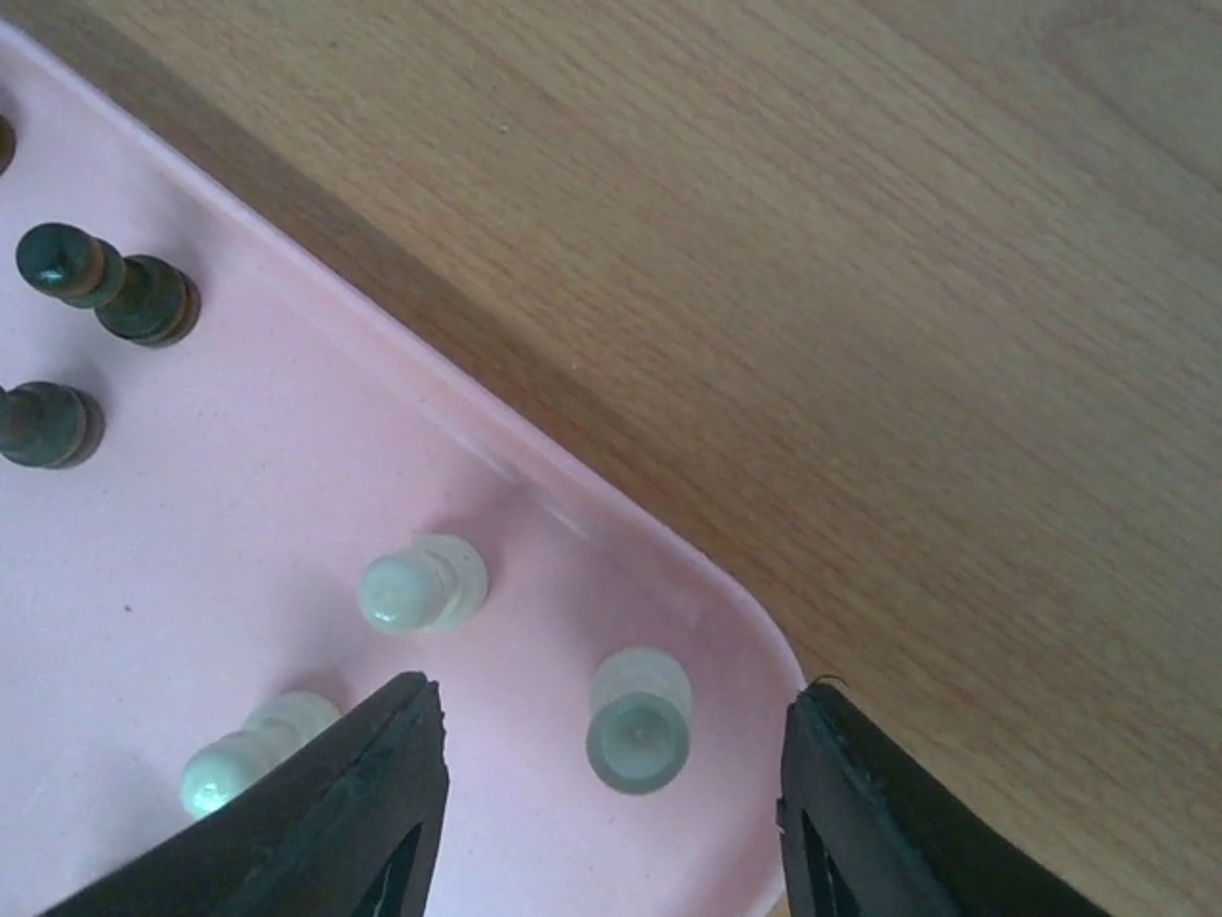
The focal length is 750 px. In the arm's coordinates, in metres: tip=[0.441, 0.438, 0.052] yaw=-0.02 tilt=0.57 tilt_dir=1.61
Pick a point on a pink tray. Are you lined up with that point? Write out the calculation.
Pink tray: pixel (180, 572)
Spot straight below the gripper: (620, 721)
Offset right in the image ≈ -0.078 m
Offset up in the image ≈ 0.016 m
Image right, in the arm's axes = (cos(yaw), sin(yaw)) = (cos(-0.02), sin(-0.02)) = (1.000, -0.020)
Image up, in the arm's axes = (-sin(yaw), cos(yaw)) = (0.020, 1.000)
Move = offset right * image right + offset up * image up = -0.078 * (1.000, -0.020) + 0.016 * (0.020, 1.000) = (-0.078, 0.018) m
New position = tip + move = (0.441, 0.438) + (-0.078, 0.018) = (0.363, 0.456) m
Length of the move = sqrt((-0.078)^2 + 0.018^2) = 0.080 m
Lined up (within 0.02 m)? 0.080 >= 0.02, so no
